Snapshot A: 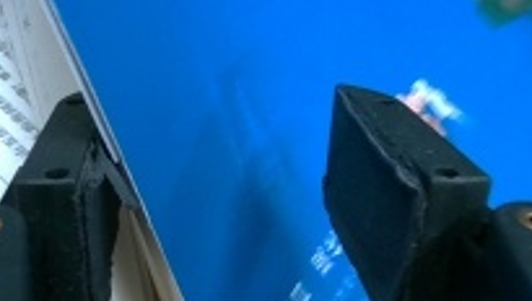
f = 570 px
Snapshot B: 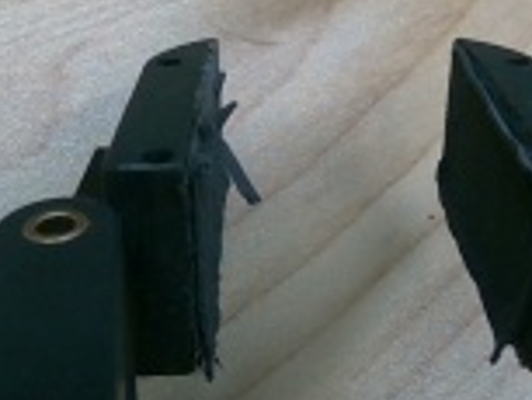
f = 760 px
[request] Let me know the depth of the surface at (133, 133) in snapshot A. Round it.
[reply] 10 cm
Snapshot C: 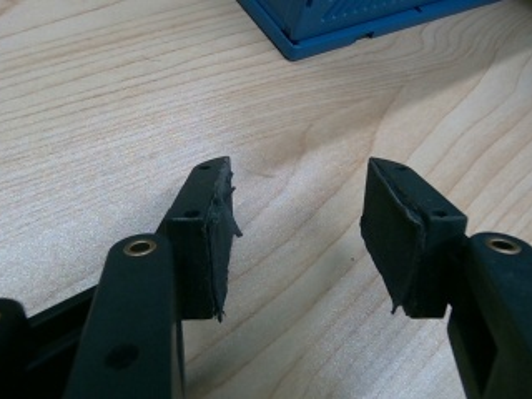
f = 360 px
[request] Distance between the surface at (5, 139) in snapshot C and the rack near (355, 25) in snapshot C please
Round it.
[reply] 15 cm
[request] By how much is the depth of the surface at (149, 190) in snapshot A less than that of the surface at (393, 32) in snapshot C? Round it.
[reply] 9 cm
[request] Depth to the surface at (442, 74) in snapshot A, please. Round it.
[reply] 19 cm
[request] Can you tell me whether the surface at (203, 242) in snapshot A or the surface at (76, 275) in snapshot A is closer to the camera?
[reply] The surface at (76, 275) in snapshot A
